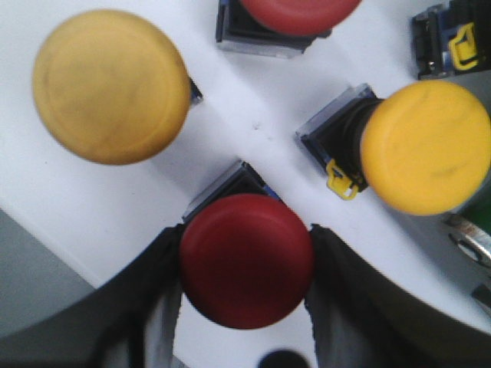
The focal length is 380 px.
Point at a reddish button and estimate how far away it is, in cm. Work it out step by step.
Location: (248, 252)
Endpoints: (246, 194), (246, 328)
Size in the image = 328 − 194 = 134 px
Physical size ≈ 3.8 cm
Depth = focal length × physical size / size in the image = 380 × 3.8 / 134 = 10.8 cm
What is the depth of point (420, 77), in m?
0.18
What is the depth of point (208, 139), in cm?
17.3
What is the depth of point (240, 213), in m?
0.10
